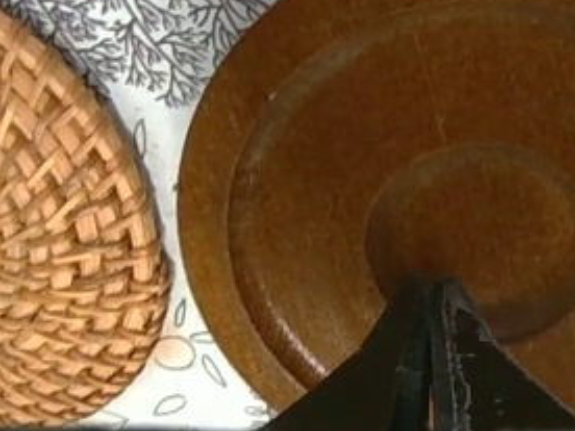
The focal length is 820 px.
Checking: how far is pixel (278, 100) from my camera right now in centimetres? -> It's 13.5 cm away.
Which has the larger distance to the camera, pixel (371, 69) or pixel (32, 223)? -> Pixel (32, 223).
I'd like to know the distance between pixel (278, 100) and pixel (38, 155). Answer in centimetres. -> 4.9 cm
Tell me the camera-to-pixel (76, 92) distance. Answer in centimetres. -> Roughly 15.0 cm from the viewpoint.
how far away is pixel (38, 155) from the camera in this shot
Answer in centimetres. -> 15.8 cm or so.
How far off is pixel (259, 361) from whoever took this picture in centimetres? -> Depth: 15.6 cm.
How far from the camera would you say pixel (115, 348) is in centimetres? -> Around 17.4 cm.
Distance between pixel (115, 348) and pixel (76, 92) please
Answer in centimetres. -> Roughly 5.4 cm in a straight line.
